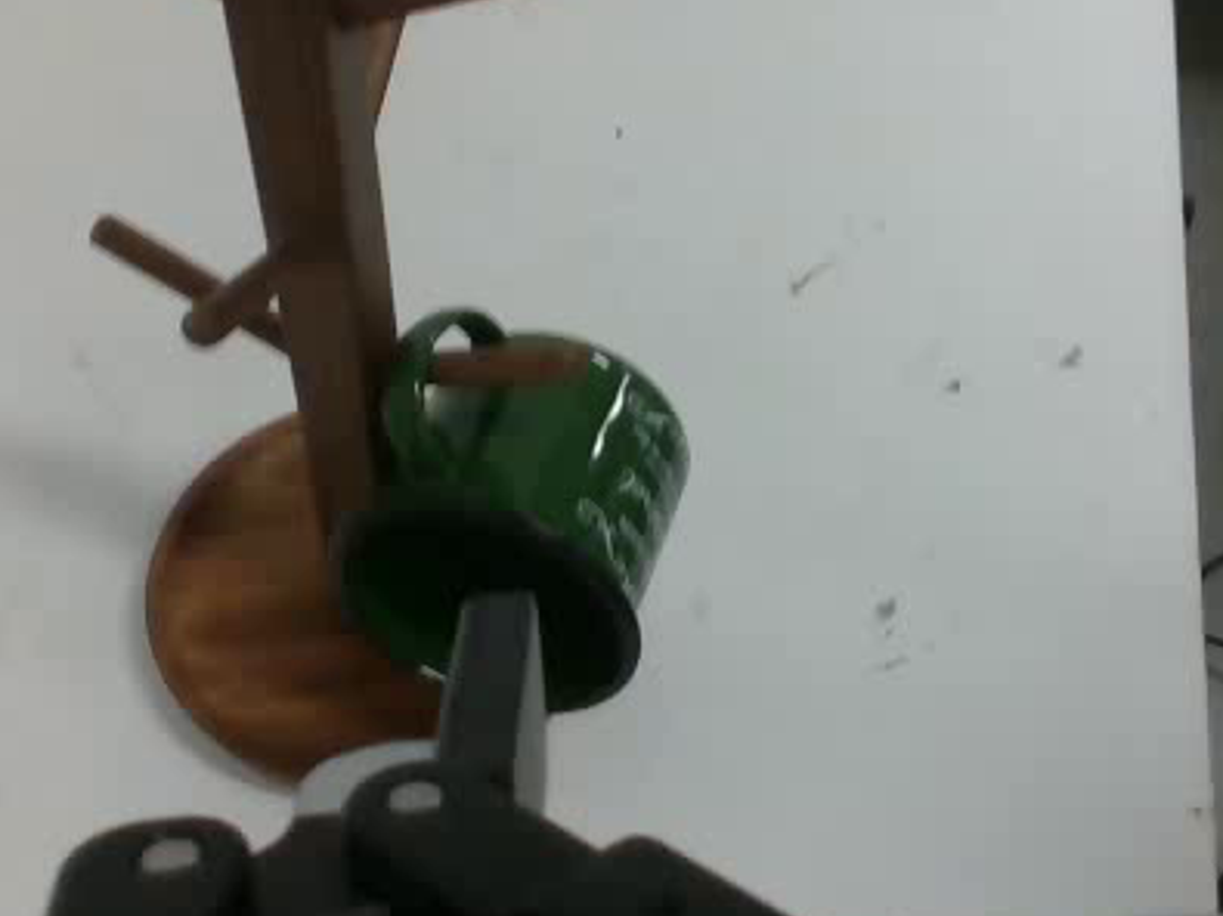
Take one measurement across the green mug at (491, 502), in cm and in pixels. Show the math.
Physical size ≈ 7.6 cm
Edges: (392, 473), (656, 552)
Size in pixels = √((656 − 392)² + (552 − 473)²) = 276 px
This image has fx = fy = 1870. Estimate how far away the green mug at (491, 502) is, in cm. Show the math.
Depth = focal length × physical size ÷ size in pixels = 1870 × 7.6 ÷ 276 = 51.5 cm
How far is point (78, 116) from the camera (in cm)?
75.1
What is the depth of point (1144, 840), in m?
0.600
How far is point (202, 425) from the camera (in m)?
0.668
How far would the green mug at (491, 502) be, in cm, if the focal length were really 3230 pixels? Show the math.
Depth = focal length × physical size ÷ size in pixels = 3230 × 7.6 ÷ 276 = 88.9 cm
